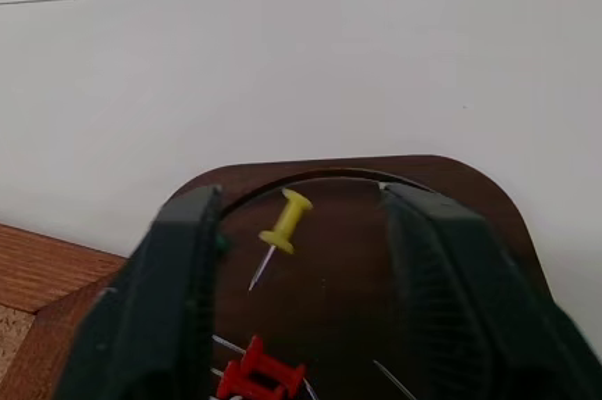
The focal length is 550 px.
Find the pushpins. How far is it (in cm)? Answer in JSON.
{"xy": [270, 365], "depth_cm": 14.1}
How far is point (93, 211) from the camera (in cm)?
17.3
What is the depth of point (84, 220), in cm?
17.1
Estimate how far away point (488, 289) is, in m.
0.065
